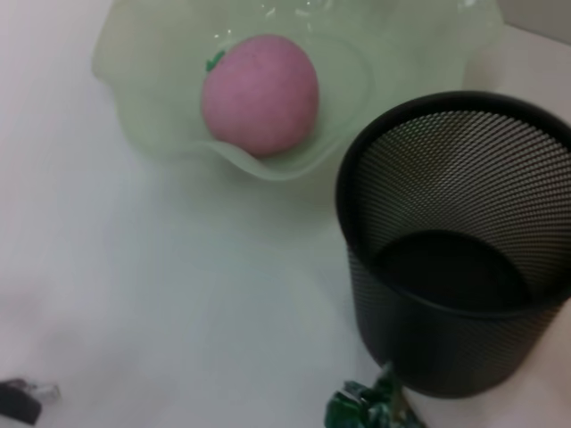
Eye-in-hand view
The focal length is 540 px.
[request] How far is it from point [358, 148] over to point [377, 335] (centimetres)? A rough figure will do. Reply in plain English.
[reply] Roughly 8 centimeters.
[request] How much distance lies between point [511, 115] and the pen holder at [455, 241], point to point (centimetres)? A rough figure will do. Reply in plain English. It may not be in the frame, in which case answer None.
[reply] Roughly 9 centimeters in a straight line.
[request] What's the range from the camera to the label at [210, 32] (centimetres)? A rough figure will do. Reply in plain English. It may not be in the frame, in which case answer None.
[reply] None
